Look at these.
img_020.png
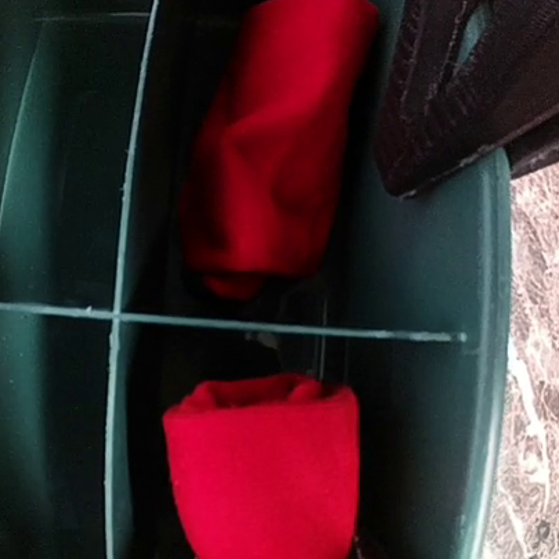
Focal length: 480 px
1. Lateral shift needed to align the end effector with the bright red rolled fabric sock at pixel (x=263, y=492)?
0.3 cm to the left
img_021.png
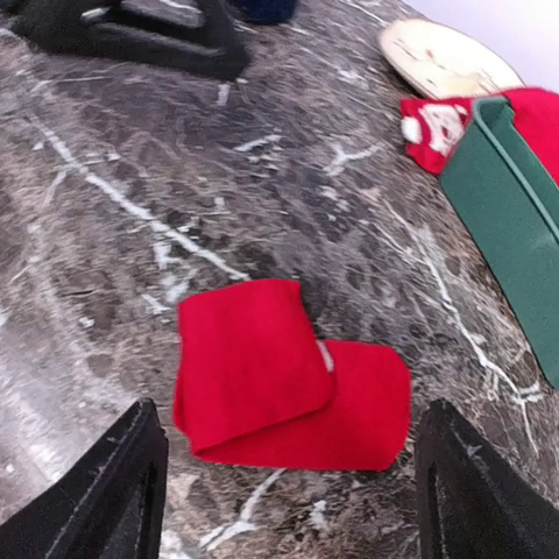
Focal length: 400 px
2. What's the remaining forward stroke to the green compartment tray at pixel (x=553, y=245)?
roughly 14.7 cm
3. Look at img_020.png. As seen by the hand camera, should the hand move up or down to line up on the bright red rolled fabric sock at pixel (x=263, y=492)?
up
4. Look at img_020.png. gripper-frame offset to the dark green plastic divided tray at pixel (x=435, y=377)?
2.8 cm to the right, 3.7 cm up and 0.7 cm forward
